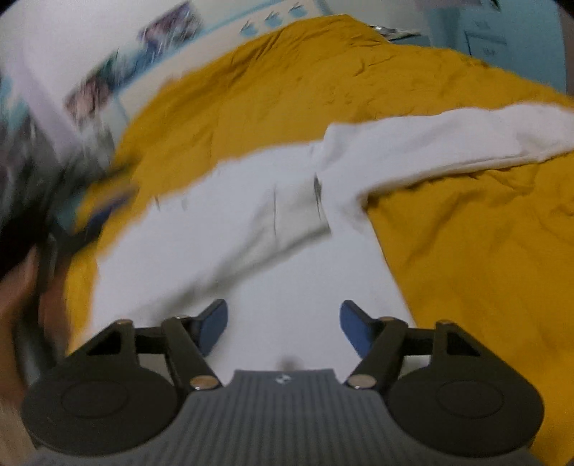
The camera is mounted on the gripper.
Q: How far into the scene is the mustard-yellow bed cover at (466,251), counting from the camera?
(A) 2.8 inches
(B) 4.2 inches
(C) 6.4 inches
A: C
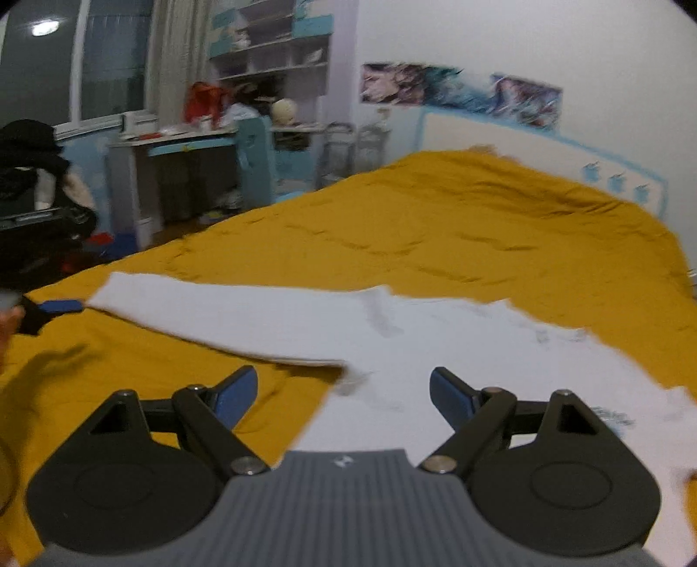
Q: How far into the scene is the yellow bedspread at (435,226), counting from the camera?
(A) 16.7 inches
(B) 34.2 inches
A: B
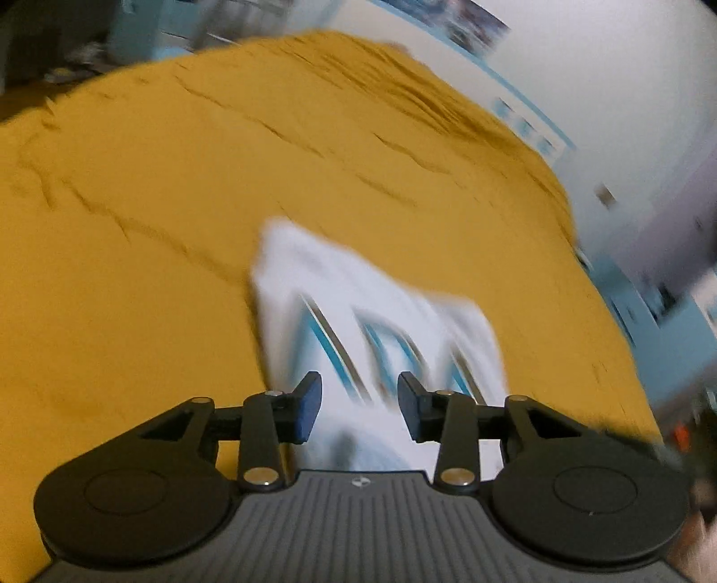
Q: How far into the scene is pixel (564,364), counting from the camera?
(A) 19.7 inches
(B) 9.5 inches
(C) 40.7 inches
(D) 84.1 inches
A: A
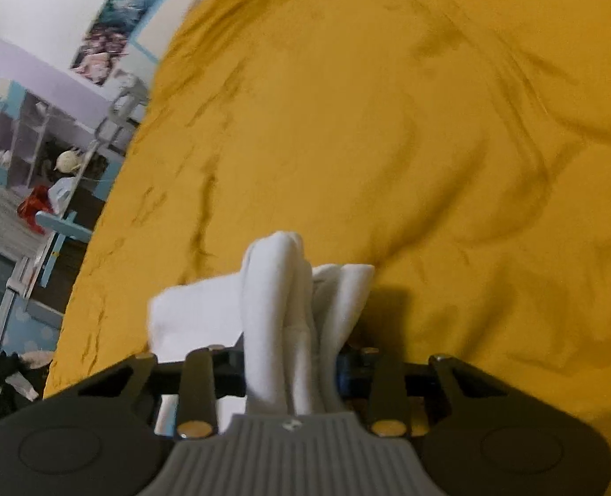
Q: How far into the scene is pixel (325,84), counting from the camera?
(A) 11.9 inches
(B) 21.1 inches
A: A
